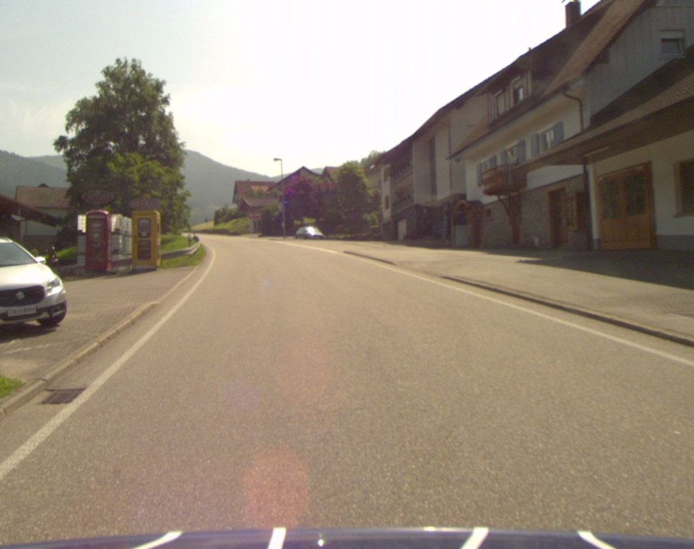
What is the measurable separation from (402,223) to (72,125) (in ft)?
117

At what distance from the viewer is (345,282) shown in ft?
55.3

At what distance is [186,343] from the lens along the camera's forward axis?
349 inches

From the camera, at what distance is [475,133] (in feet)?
113

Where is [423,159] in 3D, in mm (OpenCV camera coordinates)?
(5769, -9308, 48054)

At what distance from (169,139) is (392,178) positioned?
2244cm

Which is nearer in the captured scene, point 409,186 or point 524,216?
point 524,216

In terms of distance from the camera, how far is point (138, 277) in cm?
2141

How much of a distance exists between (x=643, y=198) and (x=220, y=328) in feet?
57.9

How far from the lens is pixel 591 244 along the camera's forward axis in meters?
22.2

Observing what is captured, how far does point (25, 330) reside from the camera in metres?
10.1

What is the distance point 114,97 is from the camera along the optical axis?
189 feet

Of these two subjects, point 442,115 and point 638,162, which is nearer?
point 638,162

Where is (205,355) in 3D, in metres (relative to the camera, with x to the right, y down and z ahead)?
(-1.94, 1.07, 7.89)

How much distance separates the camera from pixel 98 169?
50.3 metres

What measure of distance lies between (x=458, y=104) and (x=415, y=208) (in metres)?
10.5

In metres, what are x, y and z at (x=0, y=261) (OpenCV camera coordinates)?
(-6.45, -0.24, 10.36)

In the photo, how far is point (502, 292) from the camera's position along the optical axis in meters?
13.0

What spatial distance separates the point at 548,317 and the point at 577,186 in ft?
46.7

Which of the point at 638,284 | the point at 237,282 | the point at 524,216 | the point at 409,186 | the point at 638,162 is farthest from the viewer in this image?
the point at 409,186

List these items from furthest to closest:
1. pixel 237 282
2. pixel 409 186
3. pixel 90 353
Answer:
1. pixel 409 186
2. pixel 237 282
3. pixel 90 353

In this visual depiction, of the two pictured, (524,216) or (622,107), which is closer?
(622,107)

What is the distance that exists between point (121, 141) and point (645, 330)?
56.0 metres
